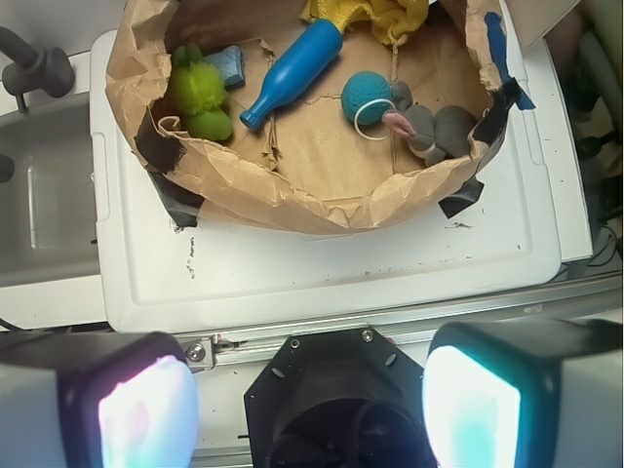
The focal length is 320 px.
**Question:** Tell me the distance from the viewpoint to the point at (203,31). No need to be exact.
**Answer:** 29 centimeters

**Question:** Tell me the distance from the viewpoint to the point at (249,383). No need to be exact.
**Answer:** 28 centimeters

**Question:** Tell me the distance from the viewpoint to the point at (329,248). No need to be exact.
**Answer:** 28 centimeters

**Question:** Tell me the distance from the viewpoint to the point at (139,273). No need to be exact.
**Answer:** 29 centimeters

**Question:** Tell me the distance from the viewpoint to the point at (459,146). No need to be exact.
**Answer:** 24 centimeters

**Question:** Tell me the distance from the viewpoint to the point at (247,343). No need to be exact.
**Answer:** 28 centimeters

